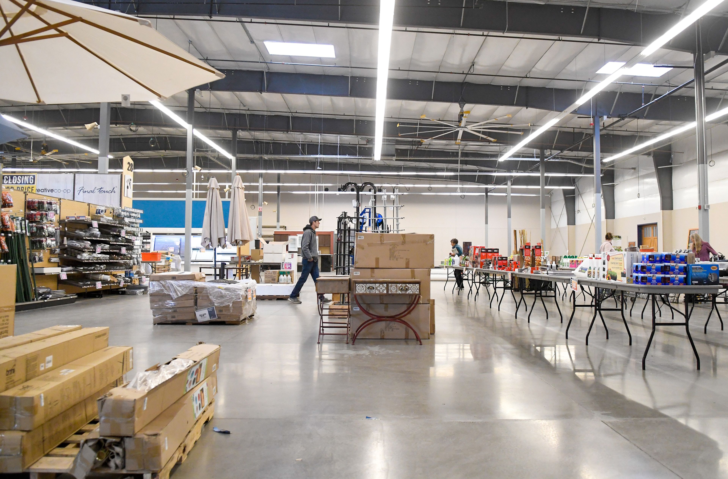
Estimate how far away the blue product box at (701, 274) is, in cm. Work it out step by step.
Edge pixels: (687, 274), (718, 274)
Actual size ≈ 28.5 cm
Apparent size = 718 − 687 = 31 px
Focal length ≈ 410 px
Depth = focal length × actual size ÷ apparent size = 410 × 28.5 ÷ 31 = 376.9 cm
